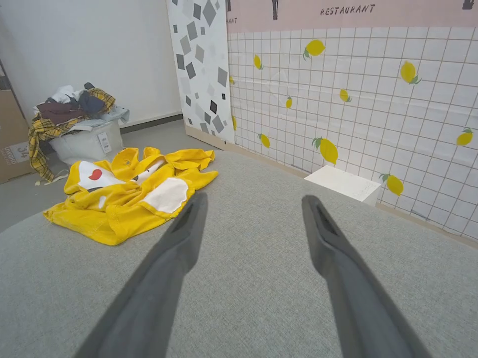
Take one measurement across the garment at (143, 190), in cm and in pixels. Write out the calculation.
True size: about 29.2 cm
Opposite edges: (45, 217), (214, 171)
Size in the image = sqrt((214 - 45)^2 + (217 - 171)^2) = 175 px
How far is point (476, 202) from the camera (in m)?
0.67
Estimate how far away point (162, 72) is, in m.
1.91
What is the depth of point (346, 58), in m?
0.79
